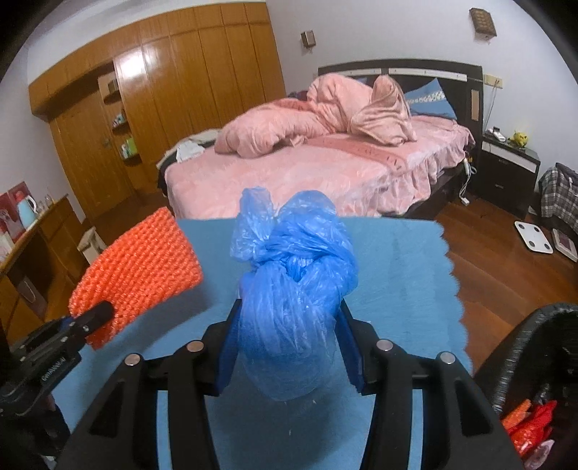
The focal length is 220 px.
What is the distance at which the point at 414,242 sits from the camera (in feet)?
0.913

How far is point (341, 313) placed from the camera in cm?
9.7

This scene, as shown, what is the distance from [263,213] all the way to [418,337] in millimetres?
183

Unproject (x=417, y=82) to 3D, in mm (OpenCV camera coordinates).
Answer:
(1099, -1408, 1275)

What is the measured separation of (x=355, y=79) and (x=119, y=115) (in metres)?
2.865

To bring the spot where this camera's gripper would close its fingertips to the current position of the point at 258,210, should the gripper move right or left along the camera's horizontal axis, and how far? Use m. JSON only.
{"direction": "left", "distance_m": 0.020}

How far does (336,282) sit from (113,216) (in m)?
3.286

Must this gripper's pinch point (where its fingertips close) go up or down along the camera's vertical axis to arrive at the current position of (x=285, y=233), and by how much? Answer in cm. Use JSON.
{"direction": "up", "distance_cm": 4.3}

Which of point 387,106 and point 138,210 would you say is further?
point 138,210

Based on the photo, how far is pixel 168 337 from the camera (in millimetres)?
226

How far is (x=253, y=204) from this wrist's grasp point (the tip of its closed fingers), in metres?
0.069

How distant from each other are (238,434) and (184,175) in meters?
1.052

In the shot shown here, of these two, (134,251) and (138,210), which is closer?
(134,251)

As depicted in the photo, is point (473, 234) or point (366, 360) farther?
point (473, 234)

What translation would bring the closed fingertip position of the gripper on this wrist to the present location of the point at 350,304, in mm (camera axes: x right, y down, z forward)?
(64, 25, 96)

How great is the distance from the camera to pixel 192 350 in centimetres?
6.9

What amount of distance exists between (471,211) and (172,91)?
3285mm

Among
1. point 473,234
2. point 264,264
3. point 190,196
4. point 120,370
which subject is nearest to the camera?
point 120,370

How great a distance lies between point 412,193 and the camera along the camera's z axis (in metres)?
0.758

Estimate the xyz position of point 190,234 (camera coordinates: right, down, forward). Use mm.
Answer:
(-192, -25, 402)

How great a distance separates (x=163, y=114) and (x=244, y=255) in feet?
9.852

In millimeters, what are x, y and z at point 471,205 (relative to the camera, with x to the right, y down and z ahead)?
(1232, -282, 1105)

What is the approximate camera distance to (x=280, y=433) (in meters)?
0.135

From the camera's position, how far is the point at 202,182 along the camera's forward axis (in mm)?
757

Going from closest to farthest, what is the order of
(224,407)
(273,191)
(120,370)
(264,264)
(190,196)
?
(120,370), (264,264), (224,407), (273,191), (190,196)

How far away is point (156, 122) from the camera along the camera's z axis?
6.826ft

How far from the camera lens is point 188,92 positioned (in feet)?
6.942
